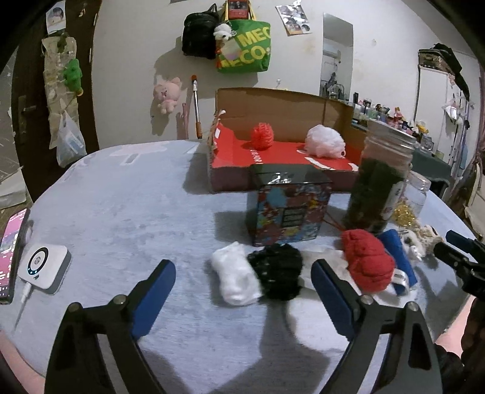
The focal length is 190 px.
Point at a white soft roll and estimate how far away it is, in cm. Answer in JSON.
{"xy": [239, 283], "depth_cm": 11.6}
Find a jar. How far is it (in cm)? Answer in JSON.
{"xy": [386, 156], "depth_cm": 12.9}
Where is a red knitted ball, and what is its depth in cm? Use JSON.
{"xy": [261, 136], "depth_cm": 36.5}
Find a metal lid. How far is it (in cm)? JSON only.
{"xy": [378, 128], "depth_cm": 12.6}
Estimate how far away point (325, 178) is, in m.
0.15
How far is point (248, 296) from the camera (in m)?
0.12
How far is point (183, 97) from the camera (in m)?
1.05
